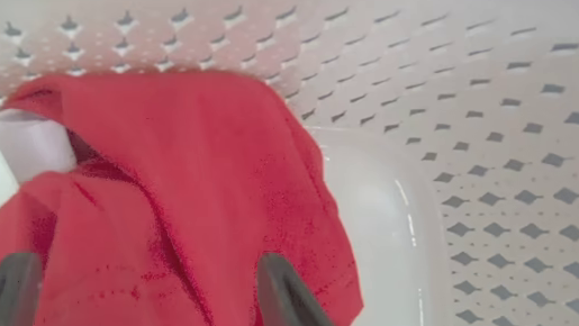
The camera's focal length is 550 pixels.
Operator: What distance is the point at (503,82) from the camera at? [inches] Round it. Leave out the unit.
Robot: 8
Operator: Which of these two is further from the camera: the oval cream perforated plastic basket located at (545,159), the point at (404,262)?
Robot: point at (404,262)
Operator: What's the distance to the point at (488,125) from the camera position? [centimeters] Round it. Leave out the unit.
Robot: 22
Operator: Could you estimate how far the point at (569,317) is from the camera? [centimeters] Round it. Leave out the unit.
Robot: 21
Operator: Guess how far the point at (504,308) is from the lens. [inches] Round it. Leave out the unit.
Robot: 9
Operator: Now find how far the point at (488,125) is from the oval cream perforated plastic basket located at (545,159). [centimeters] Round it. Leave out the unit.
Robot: 2
